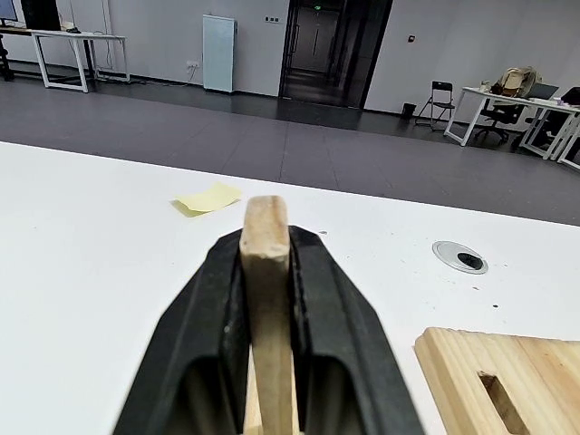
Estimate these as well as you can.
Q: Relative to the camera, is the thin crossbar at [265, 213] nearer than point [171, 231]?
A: Yes.
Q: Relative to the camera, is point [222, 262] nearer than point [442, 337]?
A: Yes.
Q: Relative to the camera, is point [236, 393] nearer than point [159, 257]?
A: Yes.
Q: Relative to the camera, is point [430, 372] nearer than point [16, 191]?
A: Yes.
